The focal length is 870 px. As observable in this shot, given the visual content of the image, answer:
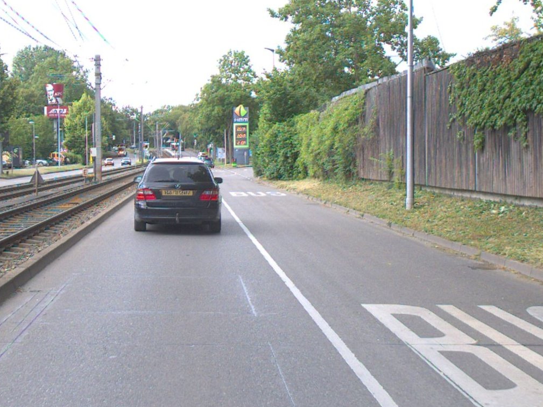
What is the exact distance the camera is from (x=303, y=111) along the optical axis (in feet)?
165

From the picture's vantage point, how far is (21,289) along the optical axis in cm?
971

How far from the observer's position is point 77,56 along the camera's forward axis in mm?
52285

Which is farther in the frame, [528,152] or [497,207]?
[497,207]

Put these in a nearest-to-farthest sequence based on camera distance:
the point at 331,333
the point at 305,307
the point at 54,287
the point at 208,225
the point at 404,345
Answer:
the point at 404,345 → the point at 331,333 → the point at 305,307 → the point at 54,287 → the point at 208,225

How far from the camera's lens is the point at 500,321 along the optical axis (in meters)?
8.40

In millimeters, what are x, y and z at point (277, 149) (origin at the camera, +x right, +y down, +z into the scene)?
(326, -2962, 49826)

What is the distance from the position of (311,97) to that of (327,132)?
1375 cm

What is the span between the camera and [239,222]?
20441 millimetres

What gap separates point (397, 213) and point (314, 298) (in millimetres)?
11658

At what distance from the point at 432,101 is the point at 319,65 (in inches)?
1131

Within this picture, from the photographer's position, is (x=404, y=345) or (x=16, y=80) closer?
(x=404, y=345)

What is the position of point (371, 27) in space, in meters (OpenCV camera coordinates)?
(5.53, -9.40, 48.67)

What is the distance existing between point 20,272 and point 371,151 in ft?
69.0

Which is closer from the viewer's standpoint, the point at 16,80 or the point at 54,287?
the point at 54,287

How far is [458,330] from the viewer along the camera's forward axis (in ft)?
26.0

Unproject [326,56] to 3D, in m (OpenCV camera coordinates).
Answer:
(2.95, -7.59, 47.09)

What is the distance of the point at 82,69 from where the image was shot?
2068 inches

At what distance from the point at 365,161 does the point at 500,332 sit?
77.2ft

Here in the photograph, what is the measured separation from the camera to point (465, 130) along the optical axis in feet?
66.5

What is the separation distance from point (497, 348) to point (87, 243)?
362 inches

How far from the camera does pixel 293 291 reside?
10054 mm

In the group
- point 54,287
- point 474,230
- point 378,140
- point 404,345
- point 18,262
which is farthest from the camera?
point 378,140
